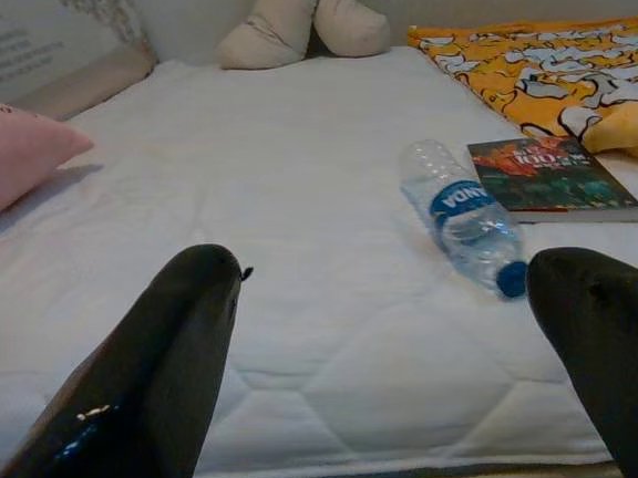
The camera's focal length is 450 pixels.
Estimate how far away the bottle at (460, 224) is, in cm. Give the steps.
Real span ≈ 6.6 cm
Edge pixels: (436, 244), (494, 198)
Span in the image = √((494 - 436)² + (244 - 198)²) = 74 px
Depth = focal length · real span / span in the image = 450 · 6.6 / 74 = 40.1 cm
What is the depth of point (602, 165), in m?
0.51
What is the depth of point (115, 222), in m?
0.50
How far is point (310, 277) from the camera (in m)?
0.40
